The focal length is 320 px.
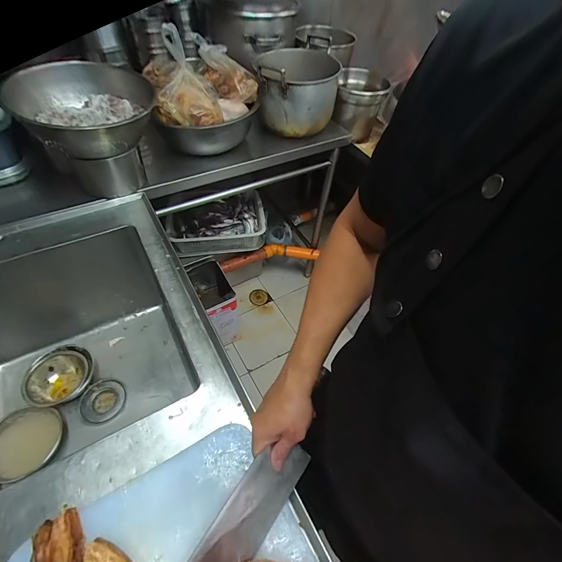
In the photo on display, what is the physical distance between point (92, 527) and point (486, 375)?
517 millimetres

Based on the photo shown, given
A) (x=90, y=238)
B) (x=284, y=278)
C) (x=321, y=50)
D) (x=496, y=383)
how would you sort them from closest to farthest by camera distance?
(x=496, y=383), (x=90, y=238), (x=321, y=50), (x=284, y=278)

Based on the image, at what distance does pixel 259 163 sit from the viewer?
107.1cm

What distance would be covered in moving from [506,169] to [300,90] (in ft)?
3.167

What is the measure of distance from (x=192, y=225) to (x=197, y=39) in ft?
2.307

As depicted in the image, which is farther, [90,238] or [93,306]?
[93,306]

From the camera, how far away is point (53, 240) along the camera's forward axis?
79.0cm

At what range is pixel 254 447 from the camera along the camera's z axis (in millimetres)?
449

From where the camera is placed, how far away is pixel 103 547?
0.403 m

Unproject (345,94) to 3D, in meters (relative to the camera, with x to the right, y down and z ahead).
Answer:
(0.254, -0.735, 1.264)

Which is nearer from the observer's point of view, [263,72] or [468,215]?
[468,215]

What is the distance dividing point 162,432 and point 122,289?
59.9 cm

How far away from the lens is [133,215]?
0.861m

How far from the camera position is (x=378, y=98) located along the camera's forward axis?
1184mm

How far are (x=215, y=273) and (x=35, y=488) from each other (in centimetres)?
99.5

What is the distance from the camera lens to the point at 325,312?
1.547ft

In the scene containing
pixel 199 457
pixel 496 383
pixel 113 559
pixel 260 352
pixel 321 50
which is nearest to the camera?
pixel 496 383

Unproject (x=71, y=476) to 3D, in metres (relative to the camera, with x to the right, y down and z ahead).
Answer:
(-0.320, 0.299, 0.492)

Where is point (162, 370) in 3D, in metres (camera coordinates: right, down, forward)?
(-0.359, 0.272, 0.969)

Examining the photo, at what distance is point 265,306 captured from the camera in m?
1.673

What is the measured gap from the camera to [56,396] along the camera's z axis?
883mm

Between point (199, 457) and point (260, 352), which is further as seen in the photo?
point (260, 352)

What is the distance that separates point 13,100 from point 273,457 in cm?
99.4
